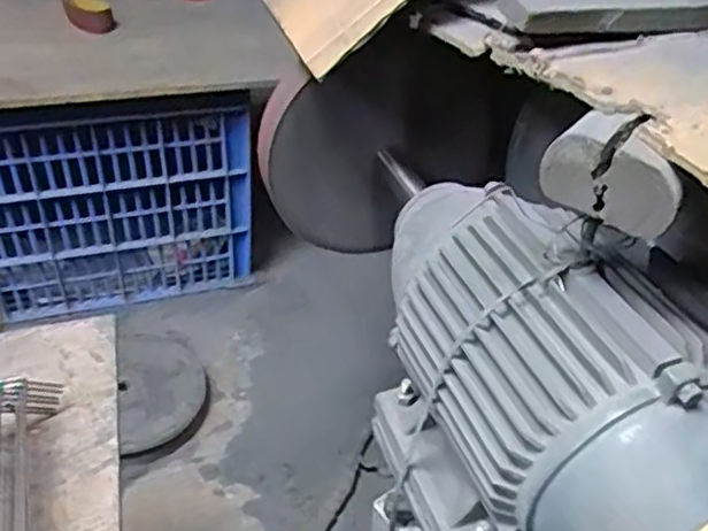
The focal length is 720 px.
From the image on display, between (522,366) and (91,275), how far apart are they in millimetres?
1217

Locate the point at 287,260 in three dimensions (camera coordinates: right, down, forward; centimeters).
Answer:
(-15.2, -1.2, 164.1)

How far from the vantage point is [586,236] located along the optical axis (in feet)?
1.711

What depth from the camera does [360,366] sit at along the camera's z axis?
137.4cm

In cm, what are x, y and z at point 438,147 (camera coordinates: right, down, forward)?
(11.2, -15.7, 95.2)

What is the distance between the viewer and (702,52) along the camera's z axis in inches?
21.90

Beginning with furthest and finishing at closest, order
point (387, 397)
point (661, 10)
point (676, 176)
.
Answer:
point (387, 397), point (661, 10), point (676, 176)

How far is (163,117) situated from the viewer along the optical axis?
4.530 ft

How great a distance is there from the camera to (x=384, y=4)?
70.8 cm

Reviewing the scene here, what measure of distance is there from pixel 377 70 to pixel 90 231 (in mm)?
852

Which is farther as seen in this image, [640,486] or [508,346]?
[508,346]

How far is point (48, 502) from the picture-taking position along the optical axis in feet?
1.955

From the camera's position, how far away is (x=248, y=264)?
5.363 ft

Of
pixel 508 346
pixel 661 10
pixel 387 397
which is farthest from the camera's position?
pixel 387 397

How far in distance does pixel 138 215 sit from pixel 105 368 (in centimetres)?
82.7

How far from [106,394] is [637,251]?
0.507m

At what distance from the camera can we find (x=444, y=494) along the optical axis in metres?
0.596

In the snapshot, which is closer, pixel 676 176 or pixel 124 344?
pixel 676 176

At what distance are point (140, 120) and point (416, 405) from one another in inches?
36.83

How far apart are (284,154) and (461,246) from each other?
1.193 feet

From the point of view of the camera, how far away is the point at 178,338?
1459 mm

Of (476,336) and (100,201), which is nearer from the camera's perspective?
(476,336)

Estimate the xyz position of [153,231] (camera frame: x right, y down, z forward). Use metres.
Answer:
(-0.426, -0.072, 1.519)
